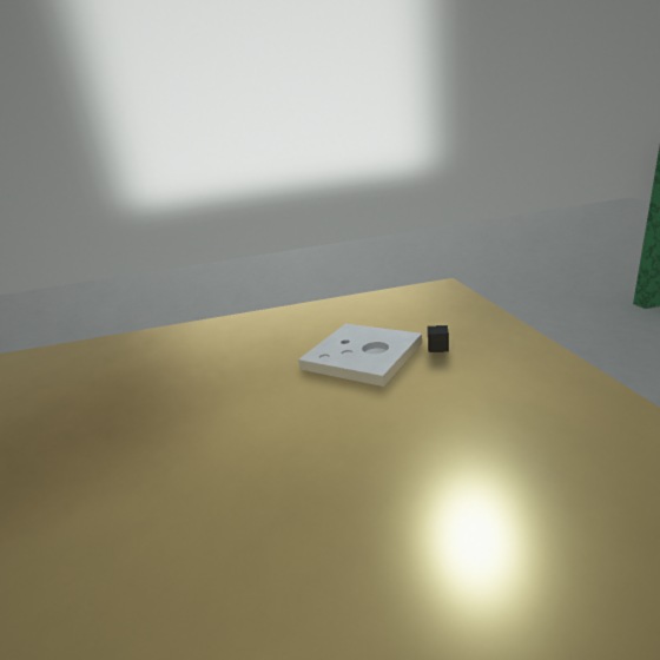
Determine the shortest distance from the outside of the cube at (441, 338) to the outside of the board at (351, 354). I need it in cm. 0.9
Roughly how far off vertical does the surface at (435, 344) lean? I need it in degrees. 0
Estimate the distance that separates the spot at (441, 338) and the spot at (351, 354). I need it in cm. 13.6
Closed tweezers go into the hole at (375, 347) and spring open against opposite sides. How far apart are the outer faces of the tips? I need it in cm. 4.2
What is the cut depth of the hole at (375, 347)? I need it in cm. 1.1
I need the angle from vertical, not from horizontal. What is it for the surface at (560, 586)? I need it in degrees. 90
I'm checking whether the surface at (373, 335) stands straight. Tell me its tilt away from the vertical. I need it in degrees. 90
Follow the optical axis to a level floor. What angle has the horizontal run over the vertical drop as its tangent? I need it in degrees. 67
